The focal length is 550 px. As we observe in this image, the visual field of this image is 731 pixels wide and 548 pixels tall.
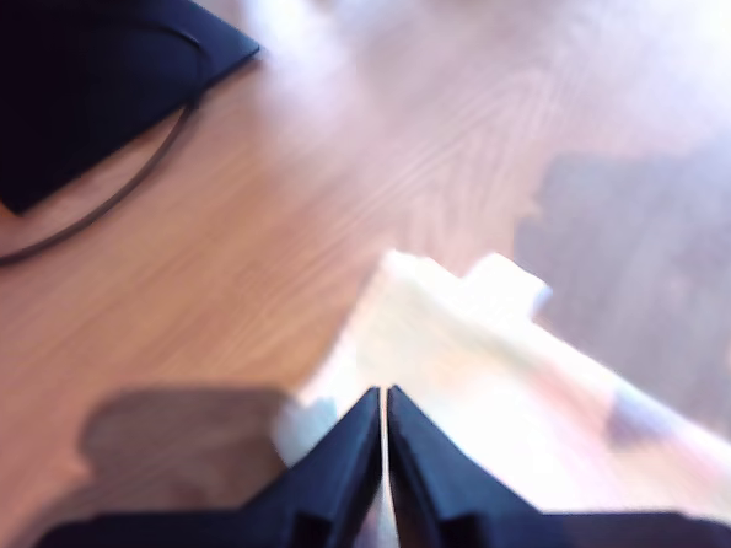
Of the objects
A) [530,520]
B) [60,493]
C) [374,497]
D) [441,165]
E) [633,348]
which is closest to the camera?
[530,520]

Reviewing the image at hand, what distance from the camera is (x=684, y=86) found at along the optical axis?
37.7 centimetres

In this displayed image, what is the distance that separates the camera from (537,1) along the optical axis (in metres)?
0.421

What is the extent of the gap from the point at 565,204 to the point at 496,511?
0.266 metres

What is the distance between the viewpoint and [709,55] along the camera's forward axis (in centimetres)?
39.6

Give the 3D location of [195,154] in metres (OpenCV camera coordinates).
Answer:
(-0.097, -0.068, 0.319)

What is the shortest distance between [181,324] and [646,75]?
0.341 meters

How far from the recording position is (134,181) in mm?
305

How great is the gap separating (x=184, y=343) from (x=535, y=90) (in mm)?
270

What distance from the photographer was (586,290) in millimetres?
285

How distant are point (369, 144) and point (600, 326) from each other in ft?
0.536

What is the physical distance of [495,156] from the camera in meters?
0.333

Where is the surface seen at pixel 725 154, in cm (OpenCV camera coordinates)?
(22.1, -7.4, 34.5)

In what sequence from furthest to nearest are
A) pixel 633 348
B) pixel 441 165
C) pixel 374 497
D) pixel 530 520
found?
pixel 441 165
pixel 633 348
pixel 374 497
pixel 530 520

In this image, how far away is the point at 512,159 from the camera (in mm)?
332

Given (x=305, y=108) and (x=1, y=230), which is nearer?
(x=1, y=230)

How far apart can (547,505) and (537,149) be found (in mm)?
207

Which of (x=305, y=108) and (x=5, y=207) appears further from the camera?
(x=305, y=108)

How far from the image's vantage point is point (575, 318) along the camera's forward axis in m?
0.276

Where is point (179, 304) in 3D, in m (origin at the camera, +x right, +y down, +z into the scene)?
(-0.089, 0.014, 0.266)

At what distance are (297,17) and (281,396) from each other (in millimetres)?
277

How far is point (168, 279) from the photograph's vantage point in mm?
273

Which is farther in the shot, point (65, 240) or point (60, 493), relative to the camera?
point (65, 240)
